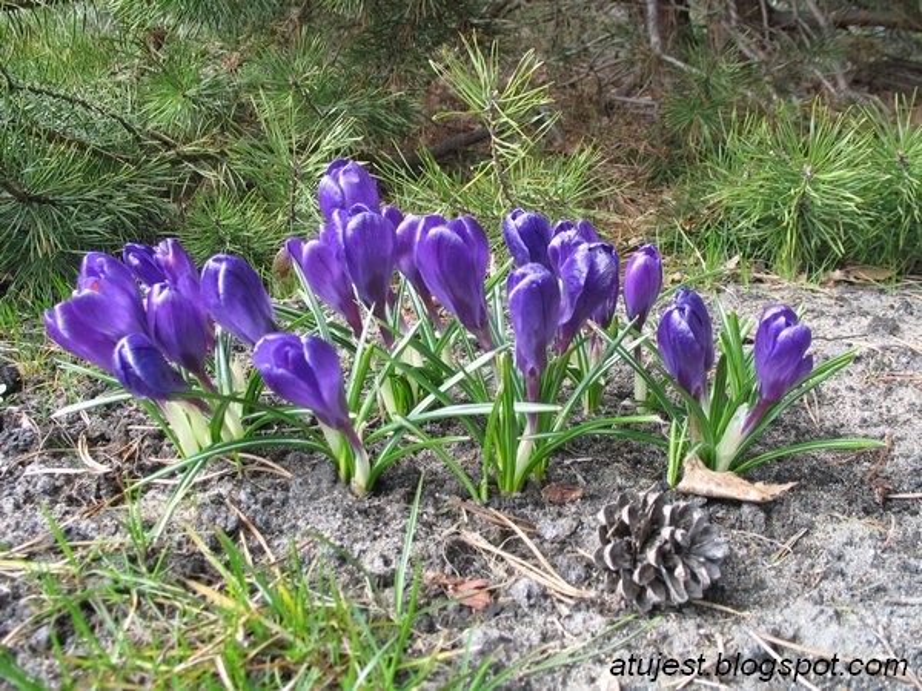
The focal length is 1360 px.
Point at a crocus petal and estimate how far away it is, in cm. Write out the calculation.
Location: (457, 269)
Edges: (446, 224), (474, 332)
Size in pixels = sqrt((474 - 446)^2 + (332 - 224)^2) = 112 px
Actual size ≈ 4.5 cm
Depth = focal length * actual size / size in pixels = 1360 * 4.5 / 112 = 54.6 cm
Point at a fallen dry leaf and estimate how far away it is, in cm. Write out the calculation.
Location: (726, 484)
Edges: (683, 476), (795, 486)
Size in pixels = sqrt((795 - 683)^2 + (486 - 476)^2) = 112 px
Actual size ≈ 4.8 cm
Depth = focal length * actual size / size in pixels = 1360 * 4.8 / 112 = 58.3 cm
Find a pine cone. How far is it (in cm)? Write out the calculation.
Location: (658, 550)
Edges: (600, 532), (719, 571)
Size in pixels = sqrt((719 - 600)^2 + (571 - 532)^2) = 125 px
Actual size ≈ 5.0 cm
Depth = focal length * actual size / size in pixels = 1360 * 5.0 / 125 = 54.4 cm
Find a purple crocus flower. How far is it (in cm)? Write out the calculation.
Location: (532, 320)
Edges: (532, 400), (533, 263)
Size in pixels = sqrt((533 - 532)^2 + (400 - 263)^2) = 137 px
Actual size ≈ 5.4 cm
Depth = focal length * actual size / size in pixels = 1360 * 5.4 / 137 = 53.6 cm
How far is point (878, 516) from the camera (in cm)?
58.9
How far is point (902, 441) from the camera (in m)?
0.646
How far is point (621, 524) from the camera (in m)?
0.542
